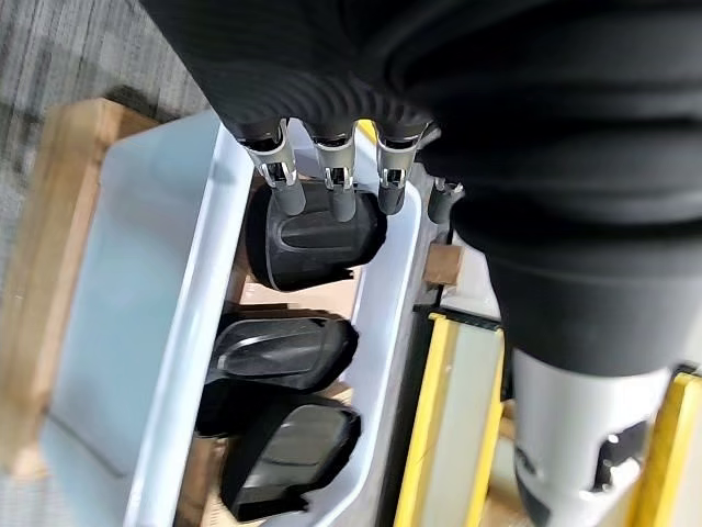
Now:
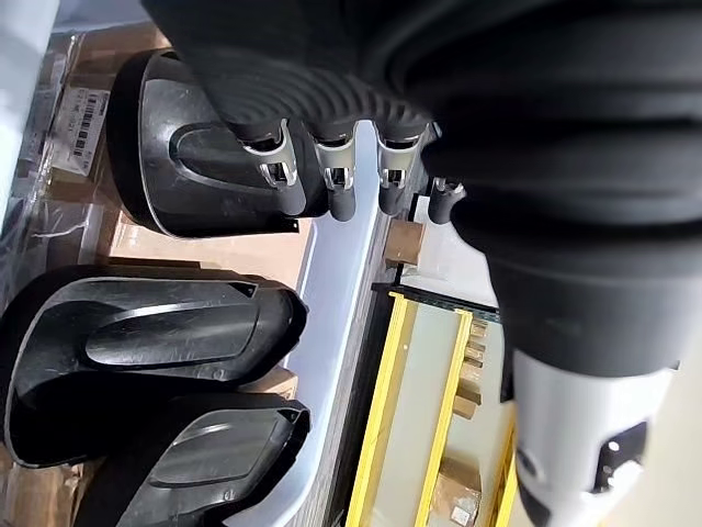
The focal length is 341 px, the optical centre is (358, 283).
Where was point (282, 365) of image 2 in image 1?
[341, 379]
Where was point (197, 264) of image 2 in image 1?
[286, 305]
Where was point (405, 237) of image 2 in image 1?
[444, 260]
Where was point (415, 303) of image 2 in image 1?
[456, 323]
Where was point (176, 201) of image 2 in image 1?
[277, 265]
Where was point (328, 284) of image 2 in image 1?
[376, 314]
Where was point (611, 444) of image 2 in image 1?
on the gripper
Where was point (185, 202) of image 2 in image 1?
[283, 265]
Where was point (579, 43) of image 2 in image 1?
on the gripper
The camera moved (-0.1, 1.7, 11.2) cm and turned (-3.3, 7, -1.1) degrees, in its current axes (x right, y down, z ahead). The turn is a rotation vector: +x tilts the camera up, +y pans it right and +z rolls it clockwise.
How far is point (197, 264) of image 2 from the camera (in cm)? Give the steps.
Match in image 1: (286, 305)
Lens distortion: small
Corrected for the turn = (286, 305) rotated by (3.3, -7, 1.1) degrees = (241, 284)
Disparity in x = 241 - 197 = 44 px
Pixels from centre = 241 - 358 = -117 px
Depth = (focal length * move right - pixels from centre * move ahead) / disparity = (341 * (-0.1) - (-117) * 11.2) / 44 = (-34.1 - (-1310.4)) / 44 = 1276.3 / 44 = 29.0 cm
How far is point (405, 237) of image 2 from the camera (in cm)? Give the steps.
Match in image 1: (444, 260)
Lens distortion: small
Corrected for the turn = (444, 260) rotated by (3.3, -7, 1.1) degrees = (402, 242)
Disparity in y = 242 - 237 = 5 px, too small to triangulate
Depth by eye ~ 139.2 cm
